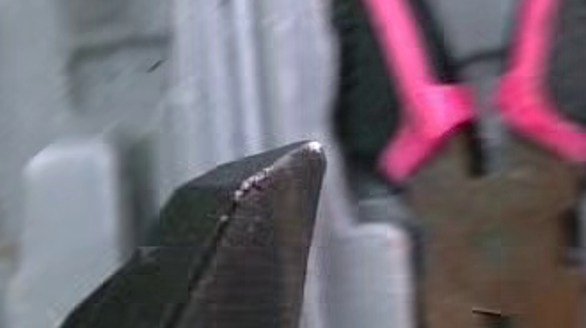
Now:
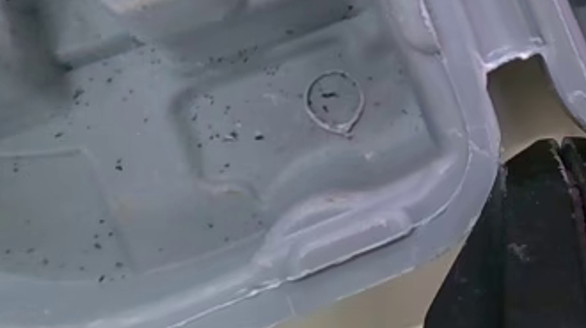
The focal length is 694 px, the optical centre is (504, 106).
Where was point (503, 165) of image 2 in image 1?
out of view
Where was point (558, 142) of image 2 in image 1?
out of view
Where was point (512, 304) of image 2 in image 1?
on the gripper
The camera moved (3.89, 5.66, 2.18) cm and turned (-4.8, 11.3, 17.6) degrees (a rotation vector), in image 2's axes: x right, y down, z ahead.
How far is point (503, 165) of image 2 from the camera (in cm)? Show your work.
Same point in image 1: out of view, so can't triangulate
Depth ≈ 9.0 cm
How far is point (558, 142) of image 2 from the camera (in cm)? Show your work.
Same point in image 1: out of view, so can't triangulate
Depth ≈ 9.8 cm
